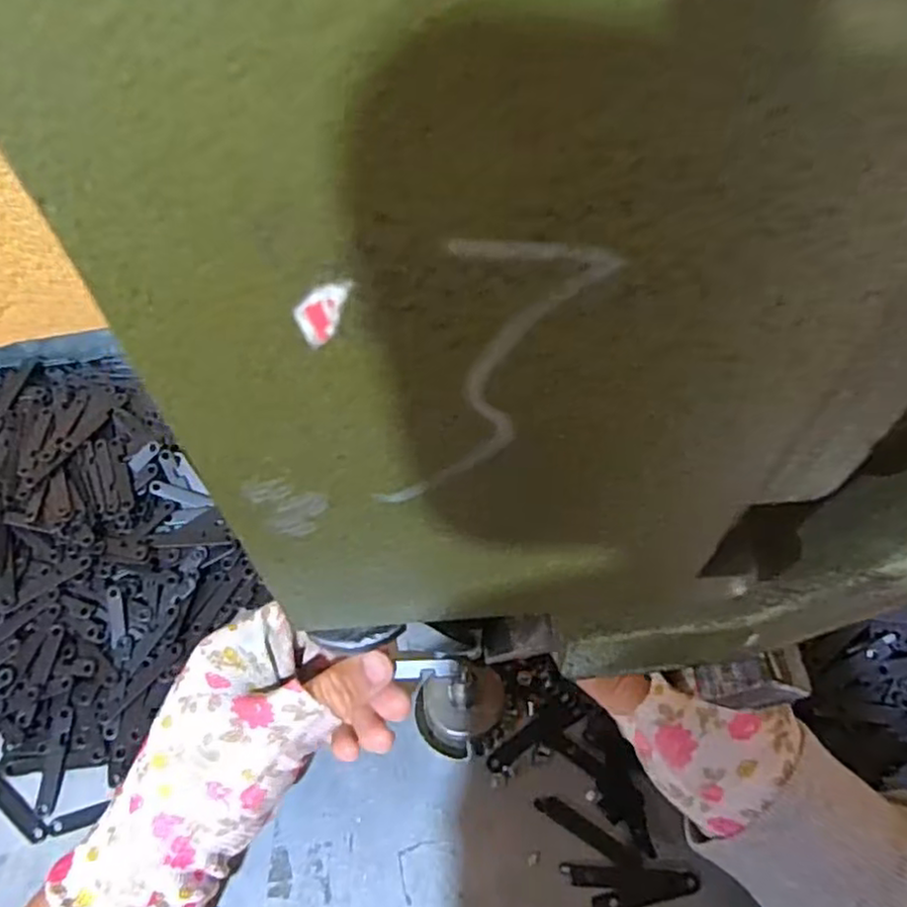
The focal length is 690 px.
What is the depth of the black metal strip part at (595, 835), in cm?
32.7
